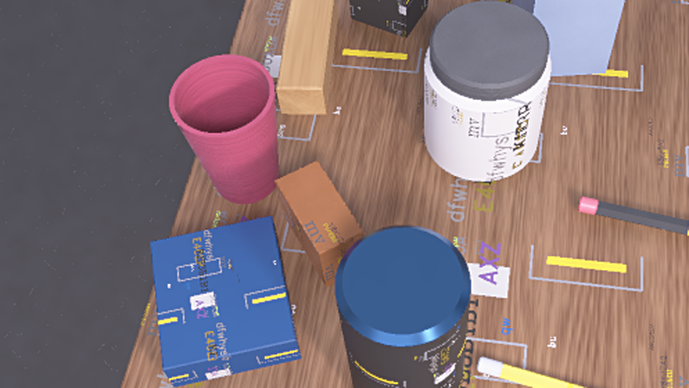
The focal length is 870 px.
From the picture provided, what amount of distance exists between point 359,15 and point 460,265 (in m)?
0.31

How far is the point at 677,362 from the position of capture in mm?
505

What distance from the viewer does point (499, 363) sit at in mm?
504

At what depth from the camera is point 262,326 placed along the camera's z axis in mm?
507

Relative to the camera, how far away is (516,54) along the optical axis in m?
0.52

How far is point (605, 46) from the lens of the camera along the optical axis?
23.83 inches

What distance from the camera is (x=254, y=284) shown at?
0.52 meters

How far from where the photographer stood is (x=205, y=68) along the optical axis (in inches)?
21.65

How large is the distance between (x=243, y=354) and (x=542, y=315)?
184 millimetres

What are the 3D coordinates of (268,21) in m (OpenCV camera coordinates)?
(-0.060, -0.135, 0.685)

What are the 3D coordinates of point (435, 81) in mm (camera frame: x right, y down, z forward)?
(56, -69, 532)

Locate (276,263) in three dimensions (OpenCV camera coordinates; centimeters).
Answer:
(-4.2, 4.3, 53.0)

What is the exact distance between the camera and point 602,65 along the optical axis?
2.040 ft

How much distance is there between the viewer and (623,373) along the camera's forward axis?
0.50 metres
